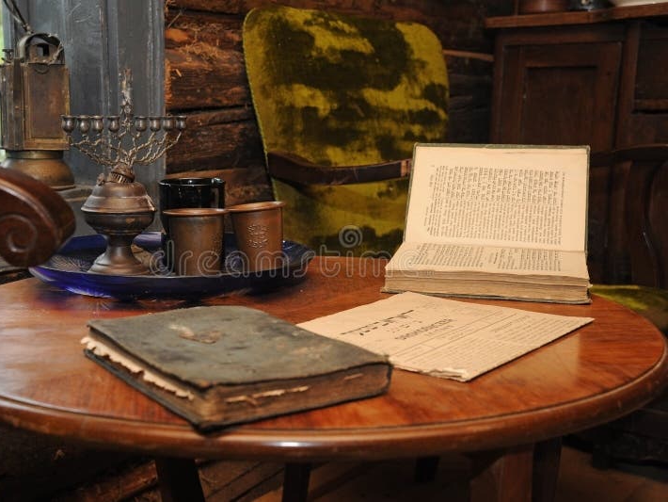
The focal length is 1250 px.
> Check whether the copper cup at (197, 239) measures more than 0.14 meters from side to side.
(A) No (B) Yes
(A) No
> Judging from the image, how far is the blue glass plate at (160, 280) from the printed paper sheet at (443, 332)?
(A) 0.45 meters (B) 0.31 meters (C) 0.65 meters (D) 0.93 meters
(B) 0.31 meters
> What is the length of the blue glass plate at (160, 280) at its widest or tallest, whichever is longer?
(A) 0.07 meters (B) 0.15 meters (C) 0.31 meters (D) 0.63 meters
(C) 0.31 meters
> Camera-wise, the printed paper sheet at (443, 332) or the dark ceramic mug at (186, 200), which is closer?
(A) the dark ceramic mug (B) the printed paper sheet
(B) the printed paper sheet
> How far does the camera sit from the open book at (495, 224)?
(A) 1.56 meters (B) 3.24 meters
(A) 1.56 meters
> Figure out the length of the closed old book at (231, 363).
(A) 0.44 meters (B) 0.26 meters (C) 0.16 meters
(B) 0.26 meters
> Can you tell whether the open book at (495, 224) is broader than 0.5 meters?
(A) No (B) Yes
(A) No
> In the real world, how wide is the dark ceramic mug at (186, 200)?
(A) 0.05 meters (B) 0.08 meters
(B) 0.08 meters
